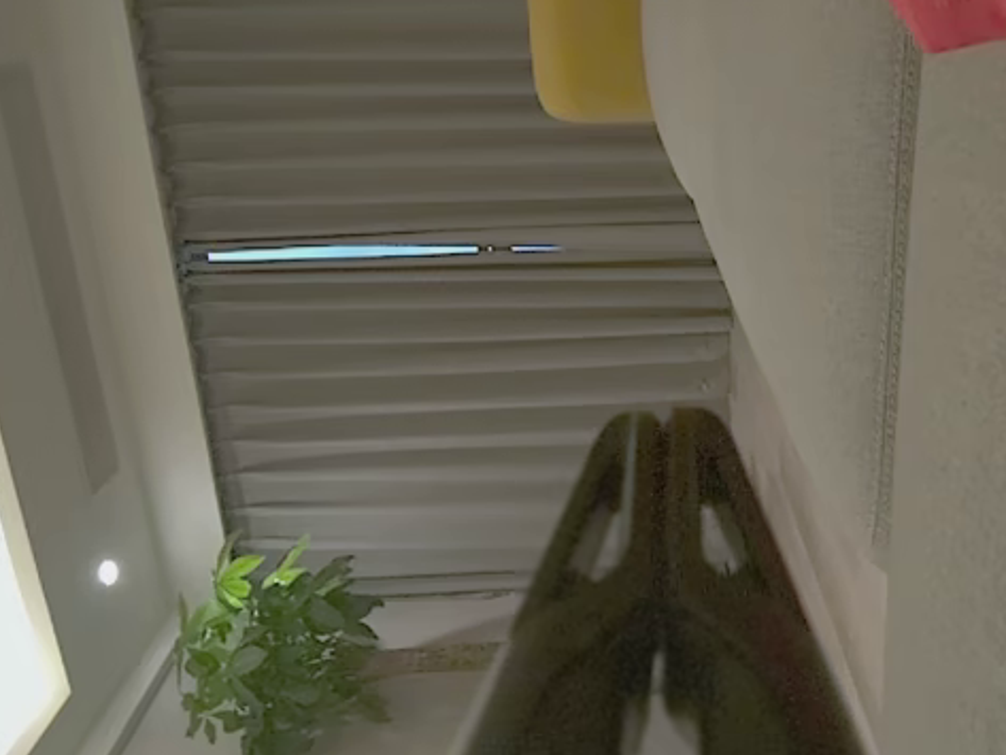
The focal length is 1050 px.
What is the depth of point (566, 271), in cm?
385.8
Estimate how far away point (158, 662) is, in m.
3.959
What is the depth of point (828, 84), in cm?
60.9
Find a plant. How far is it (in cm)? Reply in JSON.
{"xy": [277, 643], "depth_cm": 333.5}
